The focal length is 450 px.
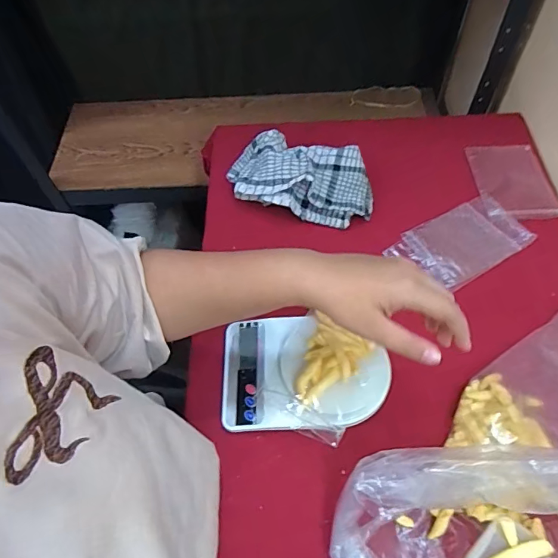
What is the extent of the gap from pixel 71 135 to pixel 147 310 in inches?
34.11

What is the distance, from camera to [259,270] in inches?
14.61

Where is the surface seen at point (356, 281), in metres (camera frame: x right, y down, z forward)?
(0.060, 0.002, 0.344)

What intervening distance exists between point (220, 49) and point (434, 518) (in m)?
1.190

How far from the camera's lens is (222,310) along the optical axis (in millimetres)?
401

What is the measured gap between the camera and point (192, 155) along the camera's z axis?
1.009 m

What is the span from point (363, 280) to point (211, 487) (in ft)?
0.726

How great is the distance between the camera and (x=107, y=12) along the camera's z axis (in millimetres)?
1083

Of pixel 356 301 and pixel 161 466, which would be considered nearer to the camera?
pixel 161 466

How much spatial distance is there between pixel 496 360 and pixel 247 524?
0.320 m

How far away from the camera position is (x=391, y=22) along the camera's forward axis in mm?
1058

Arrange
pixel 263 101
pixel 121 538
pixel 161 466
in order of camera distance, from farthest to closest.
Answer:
pixel 263 101, pixel 161 466, pixel 121 538

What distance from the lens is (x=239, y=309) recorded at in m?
0.397

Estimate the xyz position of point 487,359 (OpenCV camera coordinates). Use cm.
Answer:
(23.3, 9.1, 50.1)

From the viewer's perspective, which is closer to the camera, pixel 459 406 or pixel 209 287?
pixel 209 287

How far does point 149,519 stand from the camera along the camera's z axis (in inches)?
10.46

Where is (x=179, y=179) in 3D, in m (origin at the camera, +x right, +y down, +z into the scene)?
(-0.218, -0.216, 0.973)

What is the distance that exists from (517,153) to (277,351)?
1.595ft

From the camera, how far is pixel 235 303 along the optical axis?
39.1 cm

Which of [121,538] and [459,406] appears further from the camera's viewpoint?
[459,406]

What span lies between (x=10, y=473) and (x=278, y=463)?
0.305 m

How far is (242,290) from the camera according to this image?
0.377 metres

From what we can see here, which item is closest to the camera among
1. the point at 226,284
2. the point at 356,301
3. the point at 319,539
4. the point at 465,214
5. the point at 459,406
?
the point at 356,301
